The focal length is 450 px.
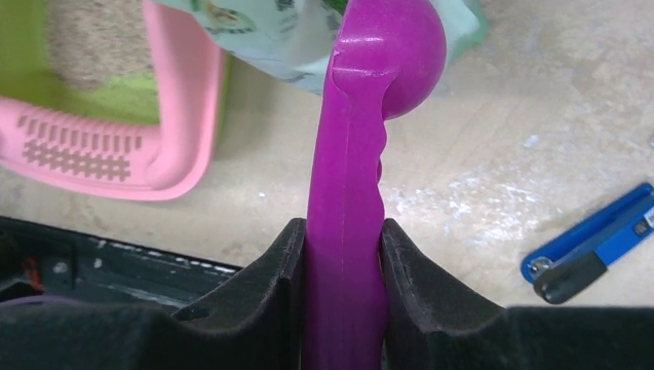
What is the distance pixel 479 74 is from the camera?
433 millimetres

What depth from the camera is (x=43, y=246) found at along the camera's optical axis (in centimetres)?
60.1

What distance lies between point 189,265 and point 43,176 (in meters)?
0.188

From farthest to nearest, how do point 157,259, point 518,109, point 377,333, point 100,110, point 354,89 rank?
point 157,259 → point 100,110 → point 518,109 → point 354,89 → point 377,333

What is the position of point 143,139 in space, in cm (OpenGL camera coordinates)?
(-17.8, 4.4, -44.0)

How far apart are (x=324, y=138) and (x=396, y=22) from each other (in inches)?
2.22

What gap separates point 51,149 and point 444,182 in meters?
0.405

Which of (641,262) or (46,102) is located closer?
(641,262)

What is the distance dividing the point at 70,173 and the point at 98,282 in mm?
204

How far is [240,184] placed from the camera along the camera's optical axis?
1.720ft

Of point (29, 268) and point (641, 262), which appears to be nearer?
point (641, 262)

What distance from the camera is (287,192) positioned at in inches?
20.22

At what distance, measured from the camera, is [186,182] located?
17.42 inches

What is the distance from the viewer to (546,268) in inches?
17.84

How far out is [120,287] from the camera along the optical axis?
0.597 m

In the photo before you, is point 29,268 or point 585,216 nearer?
point 585,216

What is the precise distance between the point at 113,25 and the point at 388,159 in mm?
335

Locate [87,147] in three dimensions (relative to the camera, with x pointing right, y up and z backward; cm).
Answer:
(-23.8, 3.7, -45.4)

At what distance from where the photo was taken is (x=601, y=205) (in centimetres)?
43.8

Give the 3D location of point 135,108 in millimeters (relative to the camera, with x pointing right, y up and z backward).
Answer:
(-219, 88, -520)

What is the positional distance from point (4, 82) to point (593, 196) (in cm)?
63.3

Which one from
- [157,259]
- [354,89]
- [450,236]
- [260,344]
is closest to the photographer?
[260,344]

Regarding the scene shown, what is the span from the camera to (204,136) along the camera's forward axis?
0.423 meters
